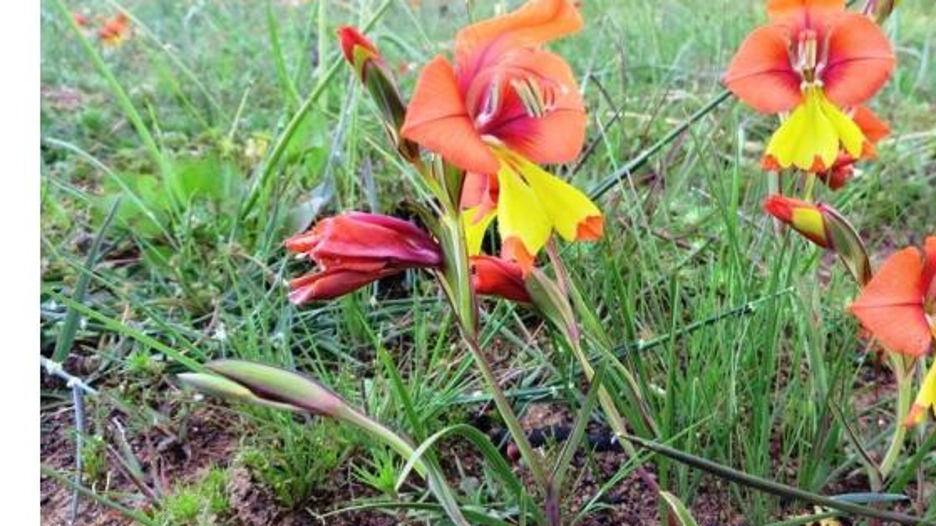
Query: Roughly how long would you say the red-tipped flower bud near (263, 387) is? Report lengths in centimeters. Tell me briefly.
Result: Looks like 4.1cm.
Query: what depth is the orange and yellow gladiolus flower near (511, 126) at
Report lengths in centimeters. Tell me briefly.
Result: Estimated at 28.1cm.
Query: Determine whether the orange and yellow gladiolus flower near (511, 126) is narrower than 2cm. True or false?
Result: false
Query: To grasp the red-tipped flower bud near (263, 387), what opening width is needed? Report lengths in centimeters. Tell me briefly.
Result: Somewhere near 0.9cm.
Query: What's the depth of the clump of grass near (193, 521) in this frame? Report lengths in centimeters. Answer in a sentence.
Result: The depth is 35.4cm.
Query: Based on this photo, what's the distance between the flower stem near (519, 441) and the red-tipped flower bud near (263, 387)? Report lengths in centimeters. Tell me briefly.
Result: Around 7.3cm.
